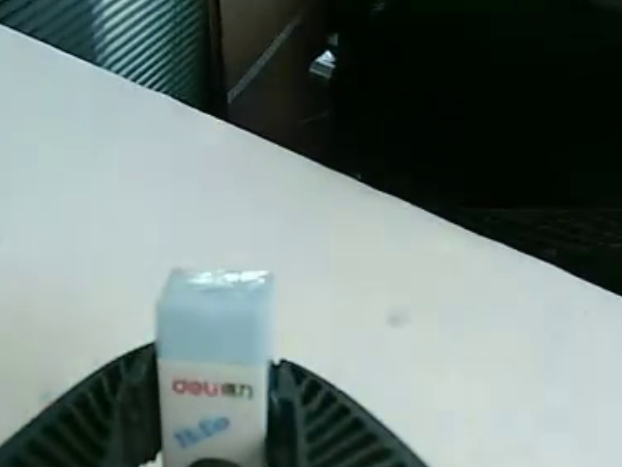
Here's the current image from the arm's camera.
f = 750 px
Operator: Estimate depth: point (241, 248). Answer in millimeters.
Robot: 523
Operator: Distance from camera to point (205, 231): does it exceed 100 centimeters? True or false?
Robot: False.
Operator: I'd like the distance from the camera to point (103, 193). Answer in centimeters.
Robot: 53.4
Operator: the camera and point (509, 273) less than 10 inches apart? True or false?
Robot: False.
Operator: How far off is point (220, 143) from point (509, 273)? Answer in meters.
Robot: 0.236
